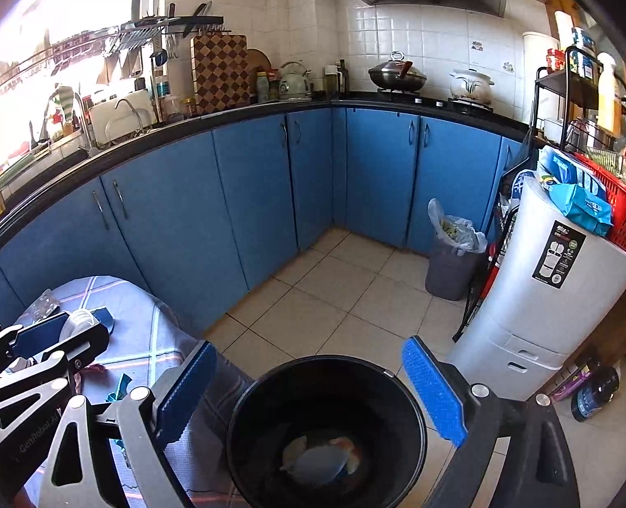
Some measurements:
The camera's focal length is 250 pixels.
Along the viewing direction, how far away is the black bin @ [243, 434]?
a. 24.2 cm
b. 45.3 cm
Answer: a
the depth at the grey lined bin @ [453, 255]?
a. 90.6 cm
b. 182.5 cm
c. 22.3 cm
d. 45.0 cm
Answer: a
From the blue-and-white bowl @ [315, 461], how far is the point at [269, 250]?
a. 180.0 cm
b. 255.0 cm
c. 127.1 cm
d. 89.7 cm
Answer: d
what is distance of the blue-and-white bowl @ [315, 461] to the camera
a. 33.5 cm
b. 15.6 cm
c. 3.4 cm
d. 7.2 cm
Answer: a
